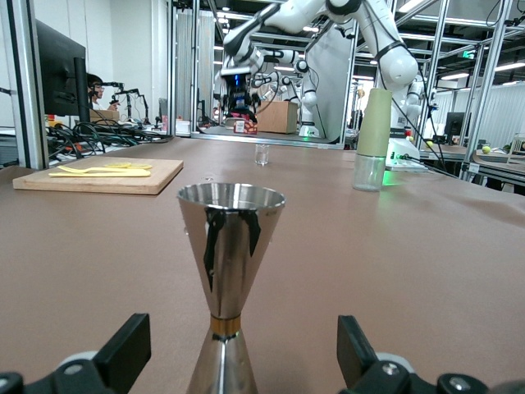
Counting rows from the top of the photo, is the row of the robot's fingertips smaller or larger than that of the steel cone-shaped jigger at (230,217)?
larger

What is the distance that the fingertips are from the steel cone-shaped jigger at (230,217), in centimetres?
7.0 cm

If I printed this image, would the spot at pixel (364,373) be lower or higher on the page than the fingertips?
lower

